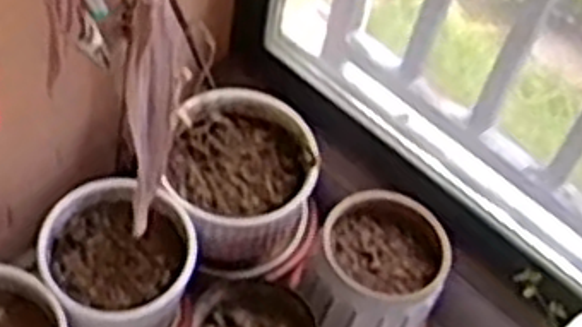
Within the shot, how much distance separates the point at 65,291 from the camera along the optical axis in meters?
1.375

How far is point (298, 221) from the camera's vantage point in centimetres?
163.1

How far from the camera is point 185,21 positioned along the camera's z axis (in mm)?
1501

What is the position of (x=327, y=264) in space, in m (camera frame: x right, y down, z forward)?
(0.052, 0.147, 1.468)

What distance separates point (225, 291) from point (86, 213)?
9.08 inches

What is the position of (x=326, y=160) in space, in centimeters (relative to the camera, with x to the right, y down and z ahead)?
(5.5, -0.5, 164.1)

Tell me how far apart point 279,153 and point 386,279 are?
0.269 meters

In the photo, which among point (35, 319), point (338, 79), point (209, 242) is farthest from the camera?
point (338, 79)

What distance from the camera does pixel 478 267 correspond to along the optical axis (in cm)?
157.4

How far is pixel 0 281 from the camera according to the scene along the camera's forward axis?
1362 mm

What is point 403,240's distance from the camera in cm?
152.8

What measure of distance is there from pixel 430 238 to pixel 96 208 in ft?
1.653

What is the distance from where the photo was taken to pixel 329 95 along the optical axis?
5.315ft

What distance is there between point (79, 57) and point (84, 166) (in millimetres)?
176

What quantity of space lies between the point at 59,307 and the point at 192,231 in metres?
0.225

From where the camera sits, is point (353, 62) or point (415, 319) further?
point (353, 62)

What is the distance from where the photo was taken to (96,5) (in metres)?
0.545

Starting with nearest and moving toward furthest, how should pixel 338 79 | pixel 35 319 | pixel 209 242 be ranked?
pixel 35 319
pixel 209 242
pixel 338 79

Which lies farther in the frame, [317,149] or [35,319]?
[317,149]

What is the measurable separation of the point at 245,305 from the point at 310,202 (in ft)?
0.885

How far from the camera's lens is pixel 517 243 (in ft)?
5.072

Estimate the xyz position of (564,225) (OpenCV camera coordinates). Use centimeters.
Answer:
(41.5, 9.5, 160.6)

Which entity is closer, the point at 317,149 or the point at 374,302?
the point at 374,302
